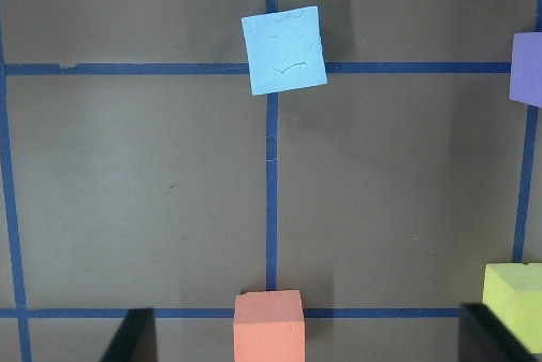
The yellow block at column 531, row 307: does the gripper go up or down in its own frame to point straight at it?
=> Down.
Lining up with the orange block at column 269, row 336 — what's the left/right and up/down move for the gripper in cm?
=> 1.0 centimetres left and 14.0 centimetres down.
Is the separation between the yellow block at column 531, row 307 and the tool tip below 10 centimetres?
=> No.
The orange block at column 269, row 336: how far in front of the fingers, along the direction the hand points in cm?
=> 25.0 centimetres.
